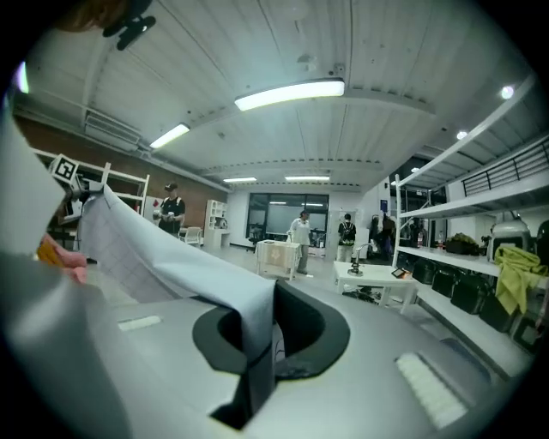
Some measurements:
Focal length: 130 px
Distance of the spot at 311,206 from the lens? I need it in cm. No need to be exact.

Depth: 496 cm.

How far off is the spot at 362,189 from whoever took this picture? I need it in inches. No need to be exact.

It's roughly 163 in from the lens.

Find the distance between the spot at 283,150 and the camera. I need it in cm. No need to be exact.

The depth is 275 cm.

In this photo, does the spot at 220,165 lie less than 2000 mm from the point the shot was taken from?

no

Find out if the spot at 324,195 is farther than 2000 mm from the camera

yes

